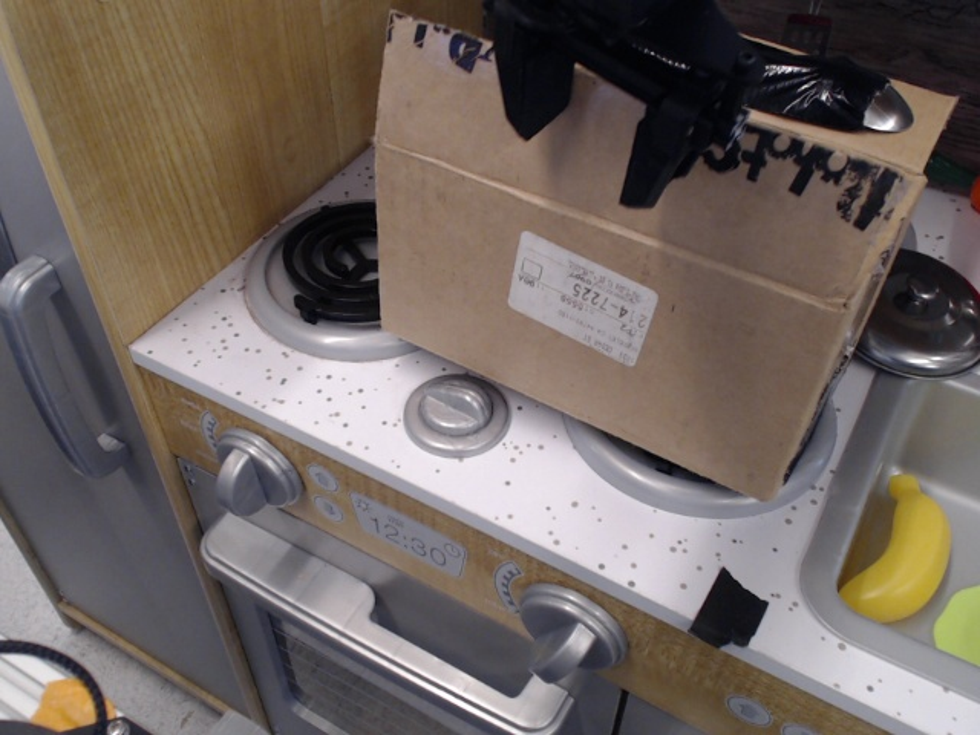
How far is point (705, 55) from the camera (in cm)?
26.7
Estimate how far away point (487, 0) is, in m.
0.316
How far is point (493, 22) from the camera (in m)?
0.306
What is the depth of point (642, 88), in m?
0.293
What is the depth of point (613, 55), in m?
0.293
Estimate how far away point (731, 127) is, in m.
0.278
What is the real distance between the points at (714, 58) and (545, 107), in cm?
9.0
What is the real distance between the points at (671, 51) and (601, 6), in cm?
2.5
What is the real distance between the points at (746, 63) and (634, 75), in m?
0.038
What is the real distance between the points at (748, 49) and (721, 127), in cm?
2.3
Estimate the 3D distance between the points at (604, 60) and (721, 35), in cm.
4.0
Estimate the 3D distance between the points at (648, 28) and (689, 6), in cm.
1.6
